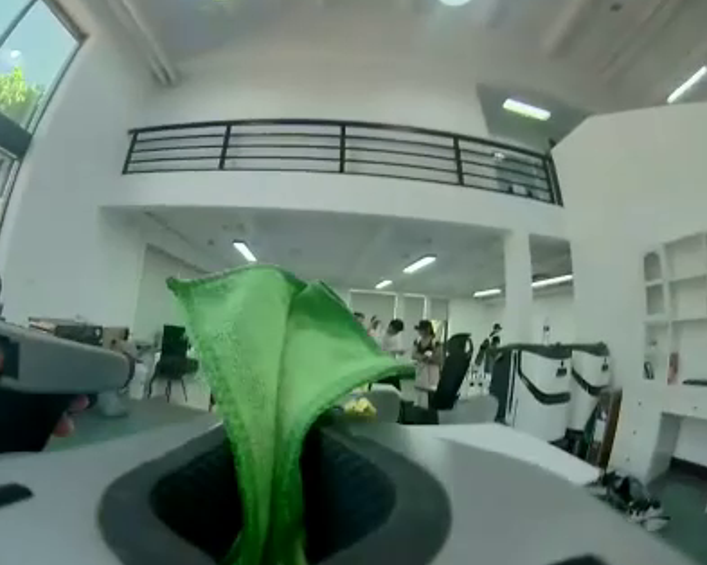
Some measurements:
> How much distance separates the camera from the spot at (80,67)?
approximately 1.51 metres
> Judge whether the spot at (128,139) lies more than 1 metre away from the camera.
yep
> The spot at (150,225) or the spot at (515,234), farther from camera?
the spot at (150,225)
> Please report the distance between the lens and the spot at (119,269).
approximately 2.93 metres
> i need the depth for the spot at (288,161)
approximately 2.97 metres
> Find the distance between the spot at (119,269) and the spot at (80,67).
approximately 2.76 metres
